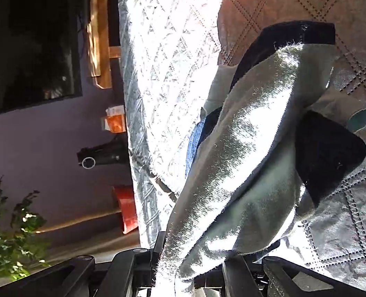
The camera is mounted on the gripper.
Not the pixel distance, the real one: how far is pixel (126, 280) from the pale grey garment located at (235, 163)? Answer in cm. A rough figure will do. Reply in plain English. A straight line from pixel (126, 280) to the pale grey garment located at (235, 163) would be 5 centimeters long.
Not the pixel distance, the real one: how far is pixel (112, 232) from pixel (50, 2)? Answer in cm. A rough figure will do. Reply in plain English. A straight line from pixel (112, 232) to pixel (50, 2) would be 118 centimeters long.
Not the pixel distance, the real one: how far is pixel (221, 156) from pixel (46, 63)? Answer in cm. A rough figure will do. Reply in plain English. A straight line from pixel (221, 156) to pixel (46, 63) would be 113 centimeters long.
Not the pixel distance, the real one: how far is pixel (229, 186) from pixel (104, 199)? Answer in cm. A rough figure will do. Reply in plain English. A straight line from pixel (229, 186) to pixel (104, 199) would be 125 centimeters long.
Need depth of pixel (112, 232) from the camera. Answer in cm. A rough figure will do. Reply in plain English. The range from the camera to pixel (112, 232) is 128 centimeters.
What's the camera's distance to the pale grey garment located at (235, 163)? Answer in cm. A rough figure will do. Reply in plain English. The pale grey garment located at (235, 163) is at a depth of 8 centimeters.
